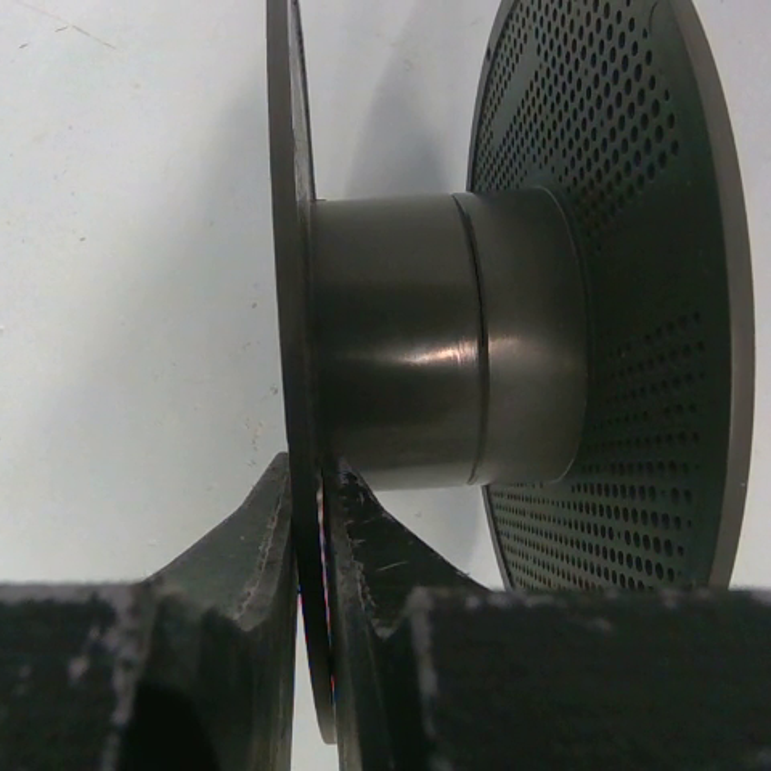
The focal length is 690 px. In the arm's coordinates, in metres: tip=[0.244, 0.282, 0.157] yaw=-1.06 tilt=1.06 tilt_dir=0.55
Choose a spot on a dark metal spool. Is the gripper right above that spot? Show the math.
Dark metal spool: pixel (429, 338)
Going straight down, the gripper lands at: (340, 487)
Offset right in the picture ≈ 0.027 m
Offset up in the picture ≈ 0.032 m
Picture right, in the arm's axes = (cos(yaw), sin(yaw)) = (cos(-1.06), sin(-1.06)) = (0.489, -0.872)
Picture up, in the arm's axes = (-sin(yaw), cos(yaw)) = (0.872, 0.489)
Move = offset right · picture right + offset up · picture up = 0.027 · (0.489, -0.872) + 0.032 · (0.872, 0.489) = (0.041, -0.008) m
New position = tip + move = (0.244, 0.282) + (0.041, -0.008) = (0.285, 0.274) m
Distance to move = √(0.041² + (-0.008)²) = 0.042 m
Lined up (within 0.02 m)? 0.042 ≥ 0.02, so no
